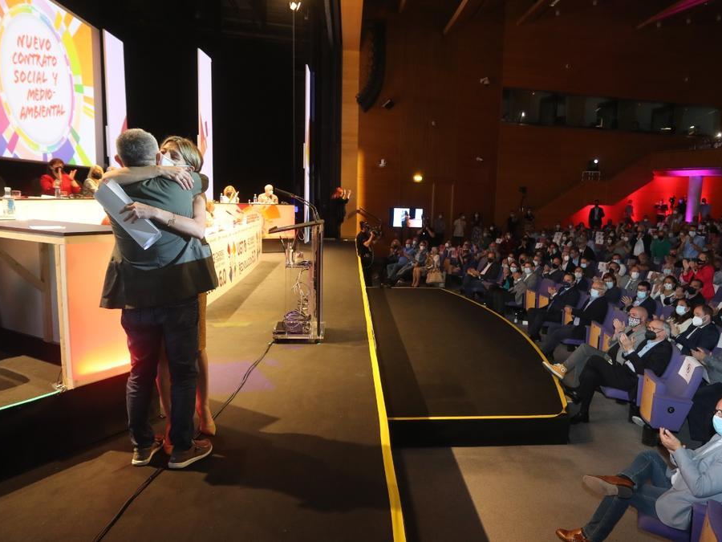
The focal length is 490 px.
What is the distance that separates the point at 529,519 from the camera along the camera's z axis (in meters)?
3.08

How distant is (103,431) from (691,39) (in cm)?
2172

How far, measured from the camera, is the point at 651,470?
2667 millimetres

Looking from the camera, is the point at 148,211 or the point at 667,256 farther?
the point at 667,256

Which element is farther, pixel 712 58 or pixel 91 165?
pixel 712 58

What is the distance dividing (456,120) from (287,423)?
1533 centimetres

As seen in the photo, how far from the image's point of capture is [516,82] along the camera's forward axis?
16.4m

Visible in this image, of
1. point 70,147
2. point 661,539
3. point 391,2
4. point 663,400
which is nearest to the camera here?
point 661,539

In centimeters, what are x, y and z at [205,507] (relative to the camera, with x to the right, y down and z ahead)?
(-59, 92, 195)

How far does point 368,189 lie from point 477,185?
3.87 meters

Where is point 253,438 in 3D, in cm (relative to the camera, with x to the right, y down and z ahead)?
(-54, 84, 253)

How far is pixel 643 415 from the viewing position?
3865mm

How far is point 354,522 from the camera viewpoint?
1879 millimetres

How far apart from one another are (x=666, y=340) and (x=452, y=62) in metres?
14.2

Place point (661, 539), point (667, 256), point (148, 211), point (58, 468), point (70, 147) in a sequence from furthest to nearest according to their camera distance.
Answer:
1. point (667, 256)
2. point (70, 147)
3. point (661, 539)
4. point (58, 468)
5. point (148, 211)

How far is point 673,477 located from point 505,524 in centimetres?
107

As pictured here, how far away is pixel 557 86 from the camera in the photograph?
1660 centimetres

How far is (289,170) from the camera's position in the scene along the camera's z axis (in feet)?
38.5

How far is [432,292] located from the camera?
869 centimetres

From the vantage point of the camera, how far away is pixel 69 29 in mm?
6468

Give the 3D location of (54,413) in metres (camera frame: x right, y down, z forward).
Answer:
(-1.35, 0.63, 2.30)

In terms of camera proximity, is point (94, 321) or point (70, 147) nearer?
point (94, 321)

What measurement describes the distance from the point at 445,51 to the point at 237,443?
16.1m
